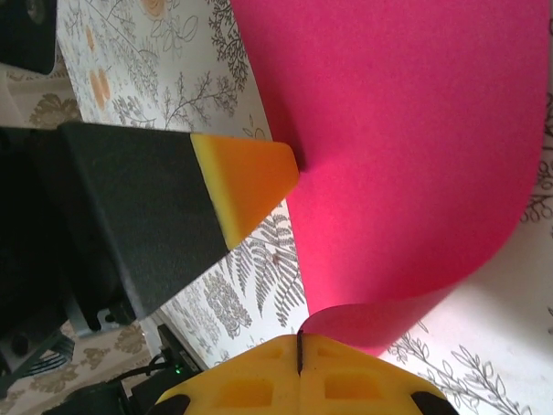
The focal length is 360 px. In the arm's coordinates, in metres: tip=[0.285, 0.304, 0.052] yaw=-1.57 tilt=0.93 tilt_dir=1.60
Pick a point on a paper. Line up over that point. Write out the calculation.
Paper: at (402, 133)
Where the gripper would land: (392, 294)
Offset right in the picture ≈ -0.003 m
Offset up in the picture ≈ 0.051 m
Picture right, in the arm's axes = (cos(yaw), sin(yaw)) = (cos(-1.57), sin(-1.57)) = (0.001, -1.000)
Picture up, in the arm's axes = (-sin(yaw), cos(yaw)) = (1.000, 0.001)
Move = offset right * picture right + offset up * picture up = -0.003 * (0.001, -1.000) + 0.051 * (1.000, 0.001) = (0.051, 0.003) m
Goal = tip + move = (0.285, 0.304) + (0.051, 0.003) = (0.336, 0.307) m
Distance to move = sqrt(0.051^2 + 0.003^2) = 0.051 m
Lined up to begin with (within 0.02 m)? 0.051 >= 0.02, so no
